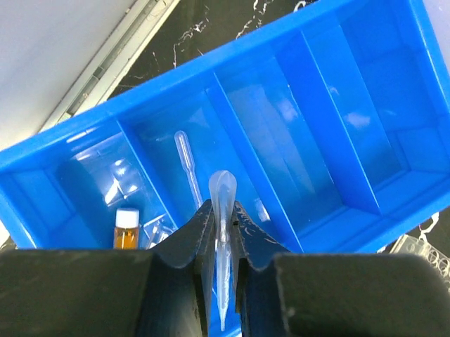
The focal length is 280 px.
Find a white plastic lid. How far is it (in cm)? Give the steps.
Location: (127, 217)
Opposite edges: (116, 218), (138, 218)
Apparent size = 138 - 116 = 22 px
Real size ≈ 2.0 cm
Depth = focal length * real size / apparent size = 280 * 2.0 / 22 = 25.5 cm
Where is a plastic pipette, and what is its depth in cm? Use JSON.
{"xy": [223, 208], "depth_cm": 12.2}
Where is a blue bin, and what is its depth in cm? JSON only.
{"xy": [322, 108], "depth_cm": 25.0}
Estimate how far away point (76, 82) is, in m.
0.277
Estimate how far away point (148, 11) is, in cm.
27.5
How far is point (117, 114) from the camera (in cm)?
18.3
